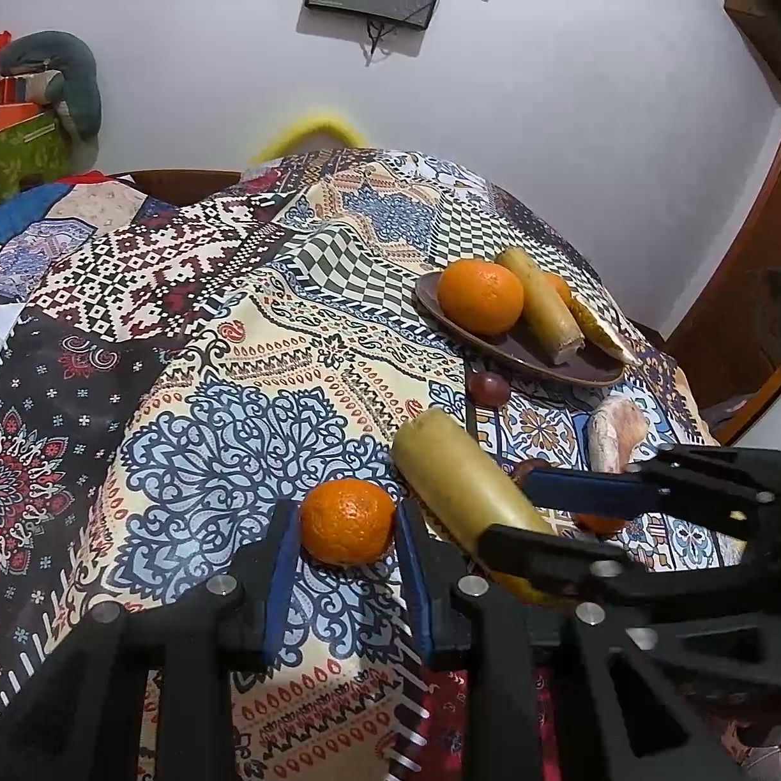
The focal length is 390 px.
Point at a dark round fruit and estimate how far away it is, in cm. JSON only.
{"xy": [488, 390], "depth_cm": 22.3}
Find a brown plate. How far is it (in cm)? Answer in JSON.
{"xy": [584, 364], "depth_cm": 28.9}
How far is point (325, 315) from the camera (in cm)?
24.0
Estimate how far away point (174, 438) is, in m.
0.144
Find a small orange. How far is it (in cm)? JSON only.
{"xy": [347, 514], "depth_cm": 11.6}
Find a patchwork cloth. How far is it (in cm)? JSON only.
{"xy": [237, 350], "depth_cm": 19.3}
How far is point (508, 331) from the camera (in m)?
0.305
